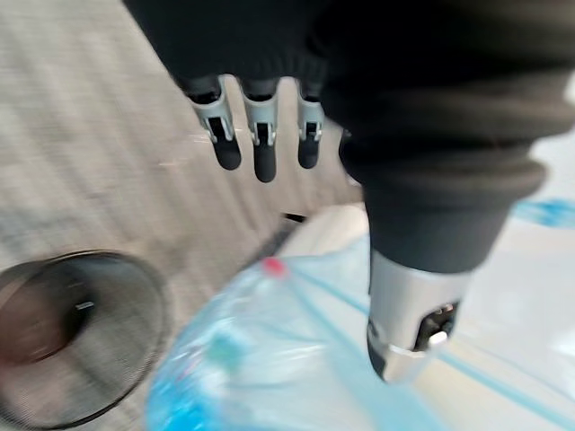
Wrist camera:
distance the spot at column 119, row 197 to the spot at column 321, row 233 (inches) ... 20.8
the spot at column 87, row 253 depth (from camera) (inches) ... 21.6
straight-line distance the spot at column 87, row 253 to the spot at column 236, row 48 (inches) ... 25.2
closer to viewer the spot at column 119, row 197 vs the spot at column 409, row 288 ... spot at column 409, row 288
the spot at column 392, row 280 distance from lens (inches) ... 2.6
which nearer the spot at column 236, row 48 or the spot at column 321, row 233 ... spot at column 236, row 48
